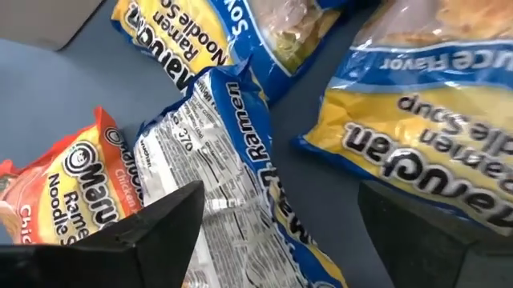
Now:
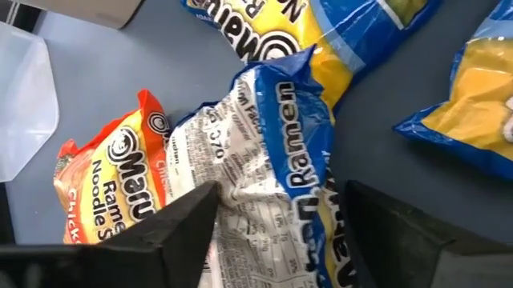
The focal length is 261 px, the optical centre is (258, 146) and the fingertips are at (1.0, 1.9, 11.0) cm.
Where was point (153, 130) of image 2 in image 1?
[110, 143]
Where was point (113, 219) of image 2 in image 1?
[76, 227]
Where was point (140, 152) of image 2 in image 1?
[99, 163]
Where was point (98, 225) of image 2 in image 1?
[61, 234]
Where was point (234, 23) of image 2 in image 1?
[175, 63]
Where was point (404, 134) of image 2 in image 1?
[295, 145]
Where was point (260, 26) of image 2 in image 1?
[195, 67]
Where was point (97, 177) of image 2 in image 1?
[55, 189]
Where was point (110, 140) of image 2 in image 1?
[66, 154]
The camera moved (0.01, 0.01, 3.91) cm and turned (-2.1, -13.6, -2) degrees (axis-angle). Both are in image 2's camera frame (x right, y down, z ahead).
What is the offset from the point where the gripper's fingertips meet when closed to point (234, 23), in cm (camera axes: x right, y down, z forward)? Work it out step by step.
In image 1: (175, 63)
Lens distortion: small
With the camera's turn undone = (175, 63) rotated by (2.1, 13.6, 2) degrees = (242, 54)
Disparity in y = 54 - 23 = 31 px
Pixels from centre = 54 - 146 = -92 px
Depth = (focal length * move down - pixels from centre * move ahead) / disparity = (261 * 0.01 - (-92) * 3.91) / 31 = (2.61 - (-359.72)) / 31 = 362.33 / 31 = 11.7 cm
Right of the camera = (x - centre x) * depth / focal length = (234 - 258) * 11.7 / 261 = -1.1 cm
Down from the camera = (y - centre y) * depth / focal length = (23 - 146) * 11.7 / 261 = -5.5 cm
From the fingertips = (right, down, depth) - fingertips = (-1.1, -5.5, 11.7) - (1.0, 1.9, 11.0) = (-2.1, -7.4, 0.7) cm
Is that point where the fingertips would close? no
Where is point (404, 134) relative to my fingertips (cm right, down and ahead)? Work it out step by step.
In image 1: (295, 145)
Lens distortion: small
With the camera's turn undone = (295, 145) rotated by (2.1, 13.6, 2) degrees = (362, 138)
Disparity in x = 362 - 404 = -42 px
Pixels from centre = 362 - 258 = 104 px
Depth = (focal length * move right - pixels from centre * move ahead) / disparity = (261 * 0.01 - 104 * 3.91) / (-42) = (2.61 - 406.64) / (-42) = -404.03 / (-42) = 9.6 cm
Right of the camera = (x - centre x) * depth / focal length = (404 - 258) * 9.6 / 261 = 5.4 cm
Down from the camera = (y - centre y) * depth / focal length = (134 - 146) * 9.6 / 261 = -0.4 cm
From the fingertips = (right, down, depth) - fingertips = (5.4, -0.4, 9.6) - (1.0, 1.9, 11.0) = (4.4, -2.3, -1.4) cm
Is that point where the fingertips would close? no
